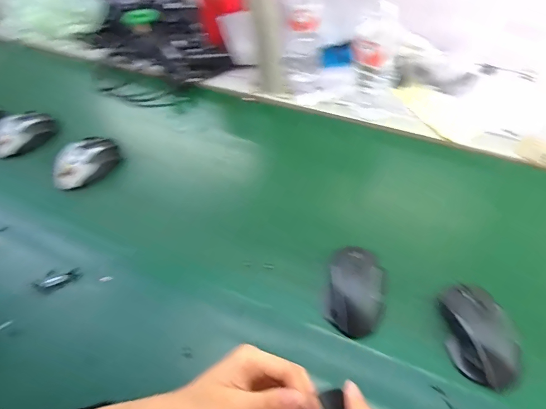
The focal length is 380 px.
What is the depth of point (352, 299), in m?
0.443
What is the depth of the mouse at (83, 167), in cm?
64.1
